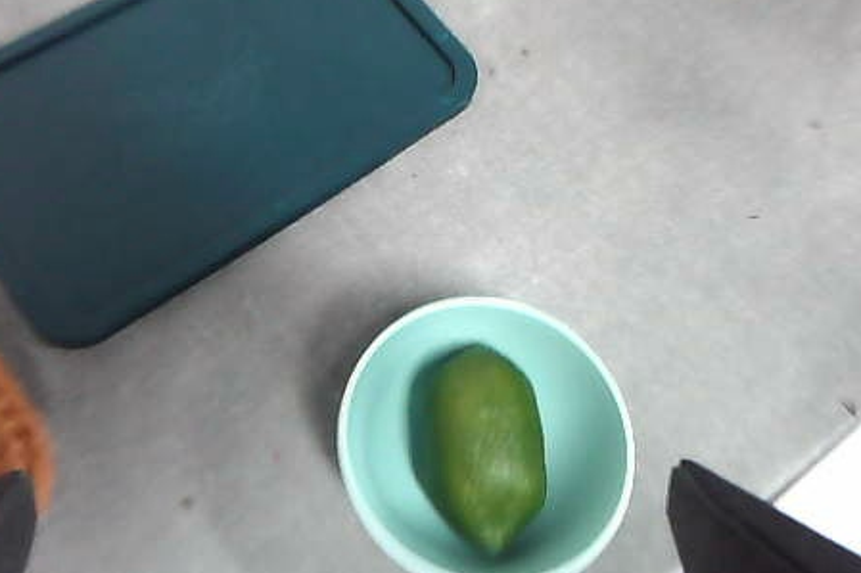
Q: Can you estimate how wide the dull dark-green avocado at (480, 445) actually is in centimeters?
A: 4.7
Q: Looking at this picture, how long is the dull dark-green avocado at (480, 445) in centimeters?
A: 8.7
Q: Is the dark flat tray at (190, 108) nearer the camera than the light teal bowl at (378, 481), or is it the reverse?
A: light teal bowl
